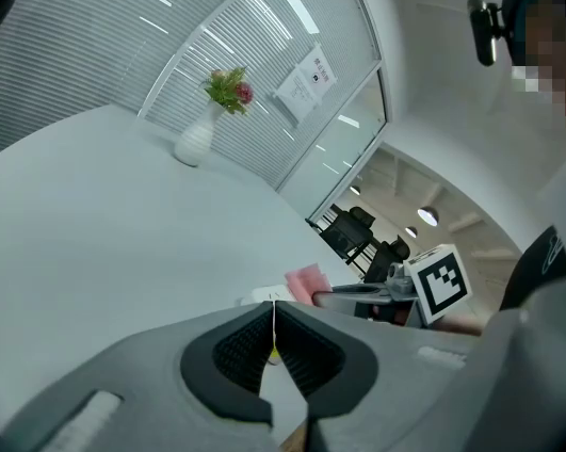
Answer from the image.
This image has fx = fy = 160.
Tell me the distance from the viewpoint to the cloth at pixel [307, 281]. roughly 0.225 meters
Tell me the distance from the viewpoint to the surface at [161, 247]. roughly 0.163 meters
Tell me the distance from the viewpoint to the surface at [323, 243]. roughly 0.745 meters
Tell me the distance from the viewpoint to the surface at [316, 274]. roughly 0.223 meters
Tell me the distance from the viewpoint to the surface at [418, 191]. roughly 3.988 meters
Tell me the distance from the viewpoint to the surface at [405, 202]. roughly 4.430 meters
